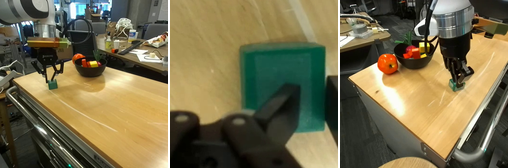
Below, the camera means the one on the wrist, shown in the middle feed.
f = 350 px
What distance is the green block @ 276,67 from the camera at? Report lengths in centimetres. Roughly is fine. 16
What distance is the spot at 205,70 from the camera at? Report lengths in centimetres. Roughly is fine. 19
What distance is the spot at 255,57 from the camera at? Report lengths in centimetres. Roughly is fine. 16
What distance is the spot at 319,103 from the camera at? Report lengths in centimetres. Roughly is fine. 17
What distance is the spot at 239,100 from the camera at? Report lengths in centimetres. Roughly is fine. 19
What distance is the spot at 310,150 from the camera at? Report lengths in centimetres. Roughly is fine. 20
